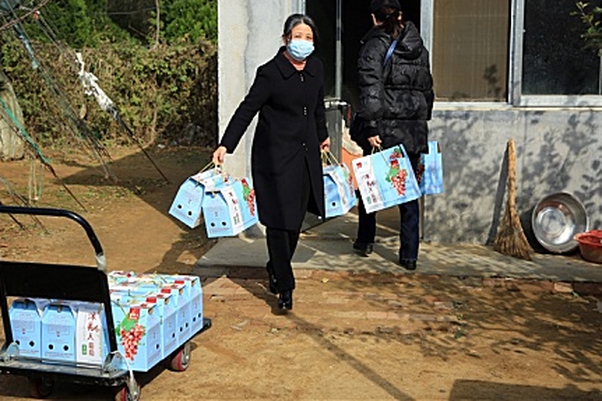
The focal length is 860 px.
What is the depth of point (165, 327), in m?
4.332
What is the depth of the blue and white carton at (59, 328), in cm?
412.9
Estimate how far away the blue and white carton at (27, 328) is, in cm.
420.3
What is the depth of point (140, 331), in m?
4.109
